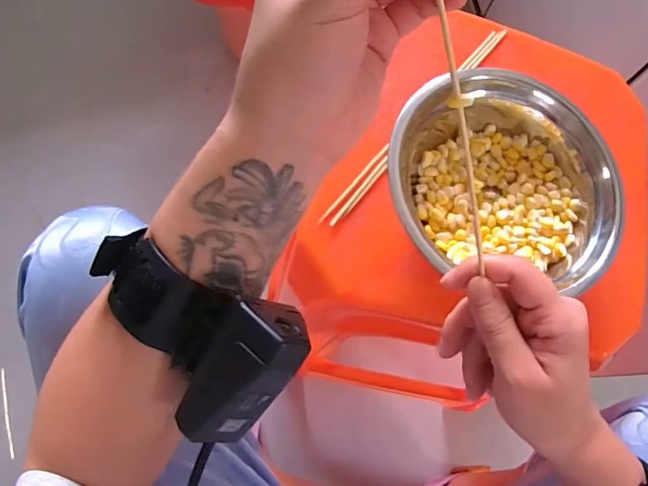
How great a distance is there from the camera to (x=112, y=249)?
0.204 metres

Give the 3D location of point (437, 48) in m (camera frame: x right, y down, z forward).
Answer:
(0.092, -0.169, 0.398)

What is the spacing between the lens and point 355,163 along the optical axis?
1.229 feet

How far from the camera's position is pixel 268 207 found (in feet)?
0.670

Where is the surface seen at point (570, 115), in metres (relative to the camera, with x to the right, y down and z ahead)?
(0.177, -0.099, 0.328)

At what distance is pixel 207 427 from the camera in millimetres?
200

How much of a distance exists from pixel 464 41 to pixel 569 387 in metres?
0.306

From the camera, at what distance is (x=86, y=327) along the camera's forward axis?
0.212 metres

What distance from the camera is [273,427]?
0.738 m

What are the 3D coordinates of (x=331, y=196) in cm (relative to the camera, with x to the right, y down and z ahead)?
(0.5, -3.4, 36.2)

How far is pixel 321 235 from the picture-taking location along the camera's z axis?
1.155ft

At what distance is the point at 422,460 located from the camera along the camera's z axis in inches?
29.61

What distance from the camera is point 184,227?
199mm
